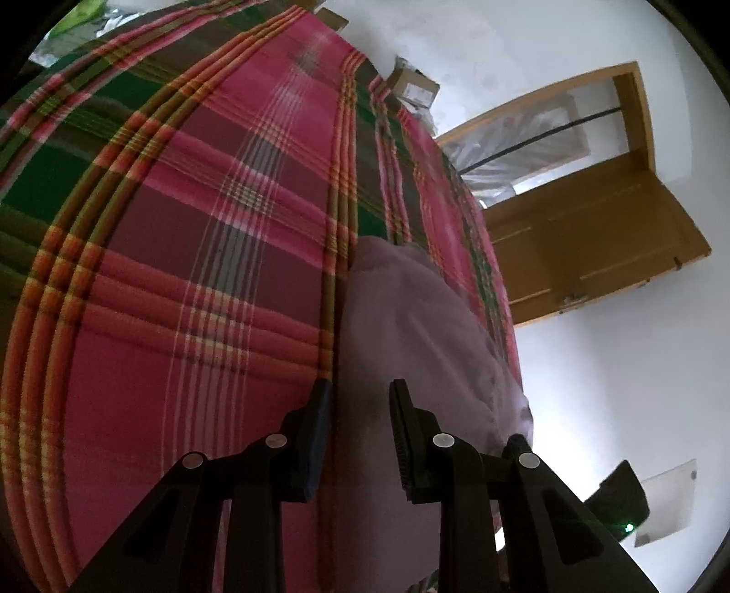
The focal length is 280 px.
Can you estimate how far the surface at (462,264) is from the surface at (196,372)?
1: 66.6 cm 2: 35.1 cm
2
Find how much deeper the surface at (596,413) is than the surface at (196,372) in this image.
1: 10.7 cm 2: 45.3 cm 3: 93.3 cm 4: 22.0 cm
3
I need to know: is the surface at (360,481) over 6 cm from the camera?
1: Yes 2: No
1
Depth-wise, which is further back, the surface at (408,96) or the surface at (348,260)?
1: the surface at (348,260) 2: the surface at (408,96)
2
does the surface at (235,117) sit further than 5 cm away from the lens
1: No 2: Yes
2
the depth at the surface at (462,264)?
1: 23.0 cm 2: 36.5 cm 3: 14.5 cm 4: 9.2 cm
2
Estimate how far the surface at (408,96) lies from the surface at (596,413) in the physical scene.
1: 323.4 cm 2: 177.8 cm
2
